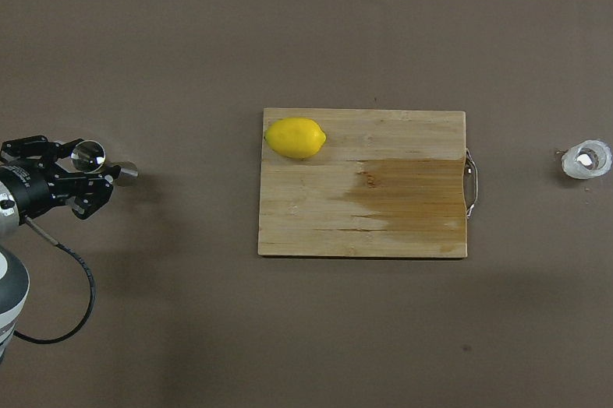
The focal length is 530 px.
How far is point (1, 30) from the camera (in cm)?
92.5
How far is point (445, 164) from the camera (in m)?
0.874
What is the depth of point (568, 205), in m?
0.886
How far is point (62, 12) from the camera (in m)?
0.925
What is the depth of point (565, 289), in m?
0.863
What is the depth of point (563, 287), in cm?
86.3
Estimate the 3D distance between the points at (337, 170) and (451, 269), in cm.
24.6
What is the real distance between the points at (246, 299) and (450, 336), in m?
0.332
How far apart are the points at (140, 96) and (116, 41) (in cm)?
11.2
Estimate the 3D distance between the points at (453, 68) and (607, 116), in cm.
27.1
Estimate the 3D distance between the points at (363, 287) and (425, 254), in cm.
11.4
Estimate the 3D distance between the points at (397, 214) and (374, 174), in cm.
7.5
